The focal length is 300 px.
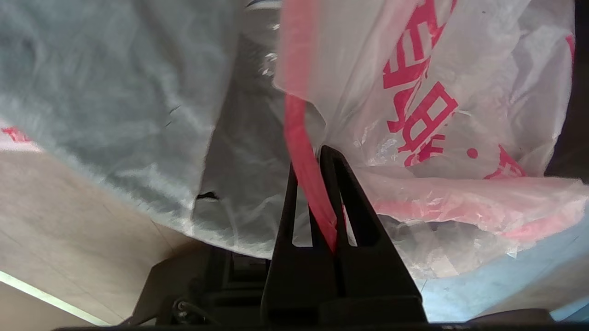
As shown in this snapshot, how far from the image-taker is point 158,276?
0.586 metres

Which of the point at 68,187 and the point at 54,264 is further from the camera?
the point at 54,264

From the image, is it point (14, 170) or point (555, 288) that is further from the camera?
point (555, 288)

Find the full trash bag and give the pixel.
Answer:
(413, 115)

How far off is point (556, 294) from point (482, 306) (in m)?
0.198

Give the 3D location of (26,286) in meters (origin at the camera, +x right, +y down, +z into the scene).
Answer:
(-0.695, 0.312, 0.767)

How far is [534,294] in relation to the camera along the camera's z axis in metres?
0.868

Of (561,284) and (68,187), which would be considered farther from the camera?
(561,284)

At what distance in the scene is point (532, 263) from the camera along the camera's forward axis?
743mm

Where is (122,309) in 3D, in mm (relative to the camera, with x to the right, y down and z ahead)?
(-518, 432, 890)

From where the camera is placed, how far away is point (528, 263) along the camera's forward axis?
2.439 feet

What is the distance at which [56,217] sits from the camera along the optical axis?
0.576 meters

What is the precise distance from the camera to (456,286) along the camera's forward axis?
83.4 centimetres

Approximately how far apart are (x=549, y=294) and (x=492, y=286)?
0.192 m

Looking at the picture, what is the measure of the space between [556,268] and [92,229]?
112.4 centimetres

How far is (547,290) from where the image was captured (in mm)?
843

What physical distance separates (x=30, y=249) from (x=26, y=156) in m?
0.314

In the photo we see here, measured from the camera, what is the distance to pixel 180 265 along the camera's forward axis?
58.3 cm
